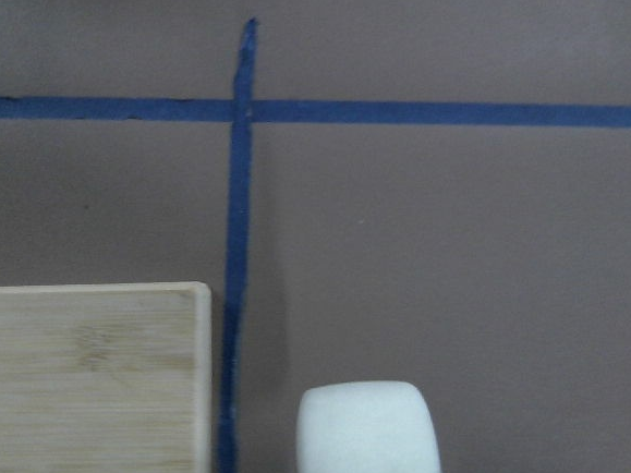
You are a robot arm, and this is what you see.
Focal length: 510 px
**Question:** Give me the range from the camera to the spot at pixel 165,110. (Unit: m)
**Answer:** ~0.231 m

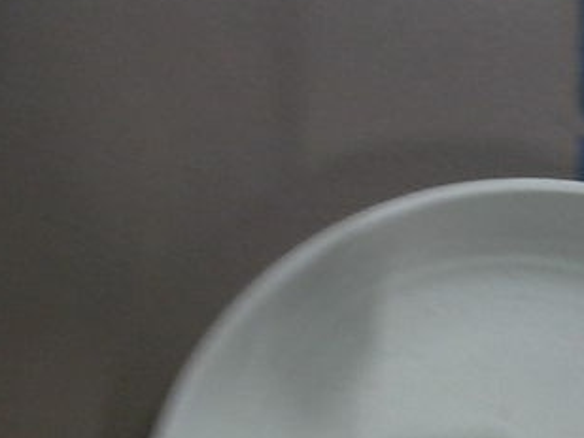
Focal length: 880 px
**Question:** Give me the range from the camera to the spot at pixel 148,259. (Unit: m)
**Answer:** ~0.237 m

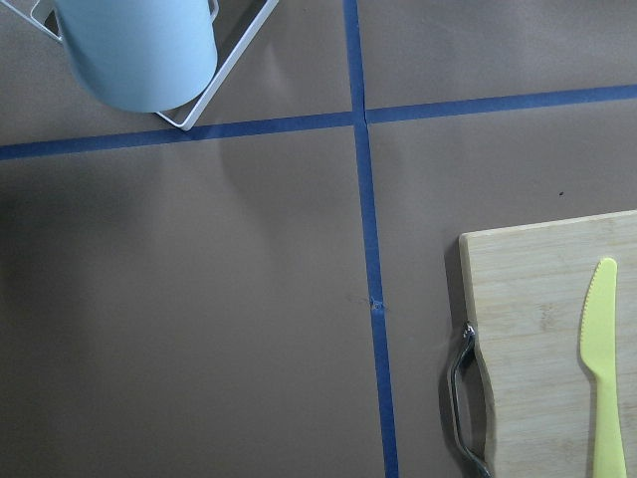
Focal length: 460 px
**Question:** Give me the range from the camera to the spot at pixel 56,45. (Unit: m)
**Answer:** ~0.330 m

